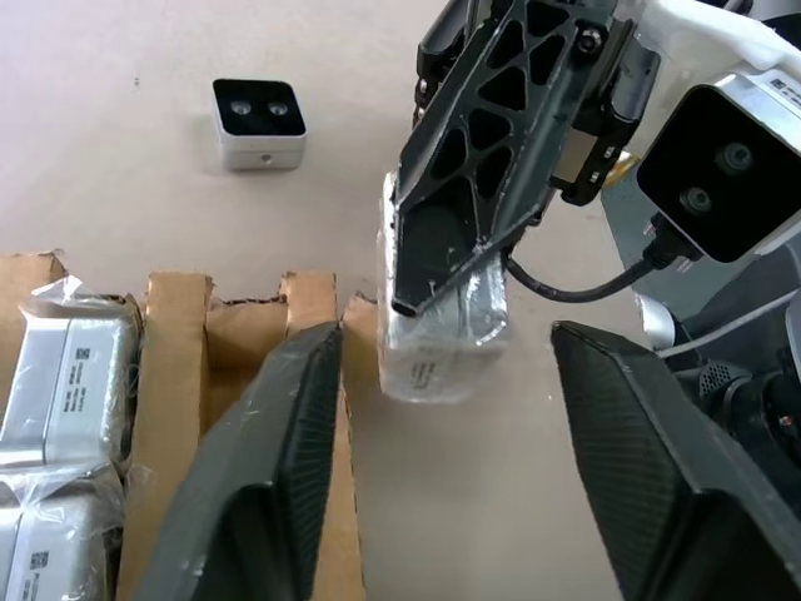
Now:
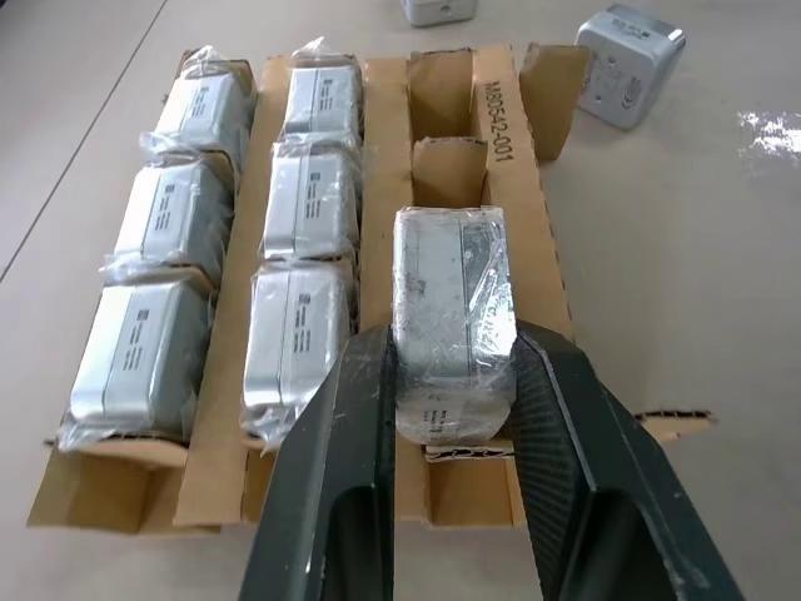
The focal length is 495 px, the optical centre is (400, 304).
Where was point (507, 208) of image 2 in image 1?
hidden
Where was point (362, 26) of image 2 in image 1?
[158, 159]
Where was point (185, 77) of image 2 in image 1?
out of view
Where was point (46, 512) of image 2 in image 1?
out of view
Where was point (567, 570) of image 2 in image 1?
on the gripper
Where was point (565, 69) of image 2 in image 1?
hidden
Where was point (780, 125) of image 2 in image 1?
hidden
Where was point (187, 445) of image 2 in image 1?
out of view
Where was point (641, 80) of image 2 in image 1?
hidden
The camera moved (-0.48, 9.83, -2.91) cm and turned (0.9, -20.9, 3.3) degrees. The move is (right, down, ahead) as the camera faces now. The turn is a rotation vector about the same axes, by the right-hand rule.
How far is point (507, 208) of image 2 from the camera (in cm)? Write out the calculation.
In image 1: hidden, so can't triangulate
Depth by eye ≈ 15.9 cm
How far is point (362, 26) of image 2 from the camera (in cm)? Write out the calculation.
In image 1: (158, 159)
Lens distortion: small
With the camera's turn undone = (158, 159) rotated by (-0.9, 20.9, -3.3) degrees = (349, 189)
Disparity in y = 189 - 26 = 163 px
Pixels from centre = 189 - 304 = -115 px
Depth = (focal length * move down - pixels from centre * move ahead) / disparity = (495 * 9.83 - (-115) * (-2.91)) / 163 = (4865.85 - 334.65) / 163 = 4531.2 / 163 = 27.8 cm
